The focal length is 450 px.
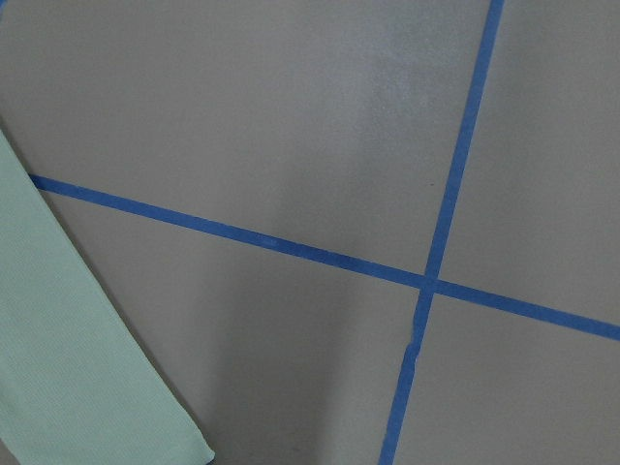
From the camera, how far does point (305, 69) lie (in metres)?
0.35

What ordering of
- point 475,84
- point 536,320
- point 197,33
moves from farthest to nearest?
point 197,33 > point 475,84 > point 536,320

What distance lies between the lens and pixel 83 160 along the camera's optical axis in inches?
14.07

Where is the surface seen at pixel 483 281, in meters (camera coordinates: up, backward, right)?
(-0.036, -0.321, 0.124)

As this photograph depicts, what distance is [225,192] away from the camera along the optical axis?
344 mm

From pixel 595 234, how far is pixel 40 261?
0.42 meters

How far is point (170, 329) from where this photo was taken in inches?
13.27

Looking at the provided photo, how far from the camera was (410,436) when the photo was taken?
31.4cm

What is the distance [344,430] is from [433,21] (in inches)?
12.29

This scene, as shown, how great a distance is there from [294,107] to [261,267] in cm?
12.7

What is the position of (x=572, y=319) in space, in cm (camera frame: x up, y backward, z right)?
(-6.2, -31.3, 18.2)

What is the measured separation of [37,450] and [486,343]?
0.34 meters

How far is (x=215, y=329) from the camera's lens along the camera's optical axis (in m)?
0.33

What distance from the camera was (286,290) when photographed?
33.2 centimetres

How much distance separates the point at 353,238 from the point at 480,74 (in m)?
0.16

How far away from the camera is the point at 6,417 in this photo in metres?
0.34

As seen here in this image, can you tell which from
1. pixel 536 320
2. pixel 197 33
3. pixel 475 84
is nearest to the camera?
pixel 536 320

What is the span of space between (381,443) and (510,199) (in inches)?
7.77

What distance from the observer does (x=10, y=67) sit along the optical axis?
1.221 feet

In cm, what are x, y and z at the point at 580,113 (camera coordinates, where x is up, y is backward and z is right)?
(8.6, -32.7, 19.7)

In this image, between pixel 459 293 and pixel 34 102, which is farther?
pixel 34 102

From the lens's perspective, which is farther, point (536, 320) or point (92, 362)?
point (92, 362)

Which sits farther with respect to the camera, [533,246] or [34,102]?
[34,102]
